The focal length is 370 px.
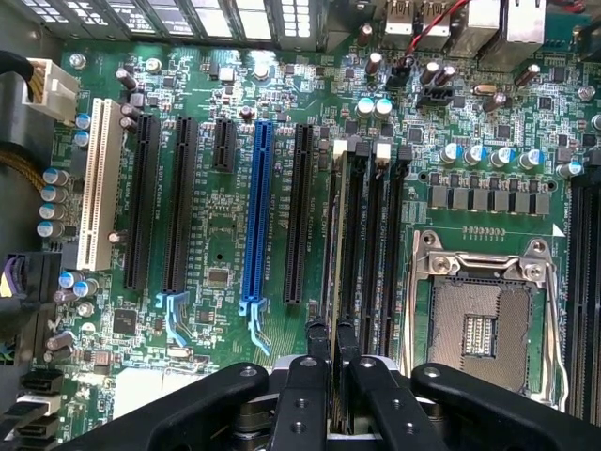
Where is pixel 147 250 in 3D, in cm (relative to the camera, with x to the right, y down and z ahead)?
(-7.9, 1.1, 19.1)

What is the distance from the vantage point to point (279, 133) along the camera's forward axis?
0.638ft

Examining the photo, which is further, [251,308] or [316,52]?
[316,52]

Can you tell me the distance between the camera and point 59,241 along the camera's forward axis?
195mm

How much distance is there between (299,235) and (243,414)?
0.102m

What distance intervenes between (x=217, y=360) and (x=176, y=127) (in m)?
0.124

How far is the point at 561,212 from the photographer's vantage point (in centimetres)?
18.8

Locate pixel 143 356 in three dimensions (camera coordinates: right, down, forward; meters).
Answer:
(-0.082, 0.066, 0.192)

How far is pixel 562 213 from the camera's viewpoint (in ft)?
0.617

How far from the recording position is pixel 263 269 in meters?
0.190

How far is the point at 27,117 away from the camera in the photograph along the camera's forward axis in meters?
0.187

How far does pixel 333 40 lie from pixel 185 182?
0.356 ft

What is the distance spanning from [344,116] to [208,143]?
0.073 metres

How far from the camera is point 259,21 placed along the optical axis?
17.5 cm

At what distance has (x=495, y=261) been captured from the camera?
186 mm

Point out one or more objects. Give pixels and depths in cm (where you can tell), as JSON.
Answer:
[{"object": "ram", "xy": [338, 236]}, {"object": "metal-framed processor socket", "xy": [478, 318], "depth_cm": 18.6}]
